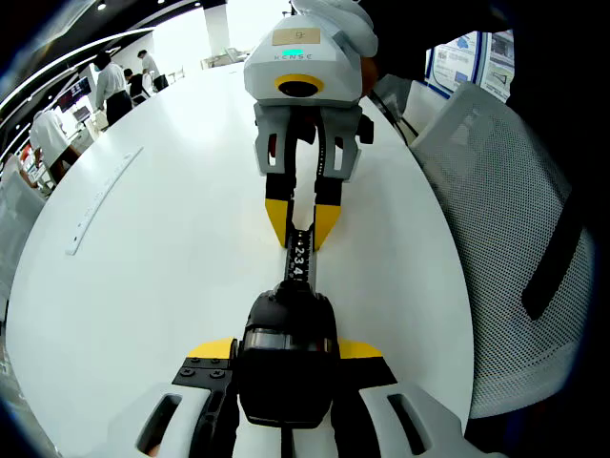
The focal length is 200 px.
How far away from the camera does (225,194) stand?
0.24m

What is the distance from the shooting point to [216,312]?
163 millimetres

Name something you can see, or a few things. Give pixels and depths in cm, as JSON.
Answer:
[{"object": "blade", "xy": [300, 256], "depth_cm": 18.0}]

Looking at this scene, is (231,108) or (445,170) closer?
(445,170)

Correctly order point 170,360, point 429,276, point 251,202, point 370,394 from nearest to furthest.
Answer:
1. point 370,394
2. point 170,360
3. point 429,276
4. point 251,202

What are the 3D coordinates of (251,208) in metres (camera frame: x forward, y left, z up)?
(0.225, 0.050, 0.038)

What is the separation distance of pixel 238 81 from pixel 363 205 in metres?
0.81

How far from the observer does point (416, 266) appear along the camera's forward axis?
0.18 metres

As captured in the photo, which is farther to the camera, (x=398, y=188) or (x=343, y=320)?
(x=398, y=188)

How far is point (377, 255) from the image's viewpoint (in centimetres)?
18.9

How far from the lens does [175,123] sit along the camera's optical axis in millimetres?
410

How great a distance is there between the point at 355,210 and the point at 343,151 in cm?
8.9

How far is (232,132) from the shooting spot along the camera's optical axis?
1.101ft

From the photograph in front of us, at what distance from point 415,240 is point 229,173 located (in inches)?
10.02

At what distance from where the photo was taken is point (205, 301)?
168 mm

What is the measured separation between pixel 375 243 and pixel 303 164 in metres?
0.15

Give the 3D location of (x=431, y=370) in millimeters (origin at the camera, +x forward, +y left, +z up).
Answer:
(124, -124, -117)

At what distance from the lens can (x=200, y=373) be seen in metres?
0.07
